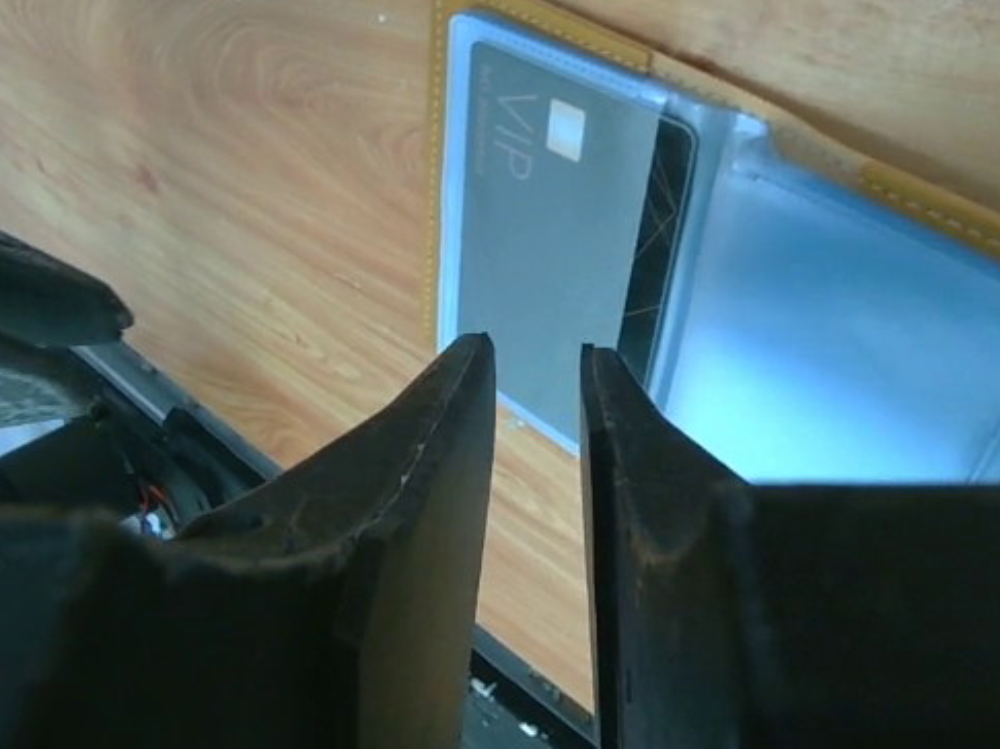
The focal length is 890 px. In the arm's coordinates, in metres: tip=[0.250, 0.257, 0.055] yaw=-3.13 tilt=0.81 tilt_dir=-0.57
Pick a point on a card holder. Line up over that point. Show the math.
Card holder: at (939, 322)
Where the gripper would land: (649, 286)
Offset right in the picture ≈ 0.055 m
Offset up in the picture ≈ 0.015 m, after correcting for the viewing angle (in raw pixels, the point is below the landing spot)
Picture right, in the arm's axes = (cos(yaw), sin(yaw)) = (cos(-3.13), sin(-3.13)) = (-1.000, -0.012)
Picture up, in the arm's axes = (-sin(yaw), cos(yaw)) = (0.012, -1.000)
Move = offset right × picture right + offset up × picture up = 0.055 × (-1.000, -0.012) + 0.015 × (0.012, -1.000) = (-0.055, -0.016) m
Target = tip + move = (0.250, 0.257) + (-0.055, -0.016) = (0.195, 0.241) m
Distance to move = √((-0.055)² + (-0.016)²) = 0.057 m
Already lined up (within 0.02 m)? 0.057 ≥ 0.02, so no
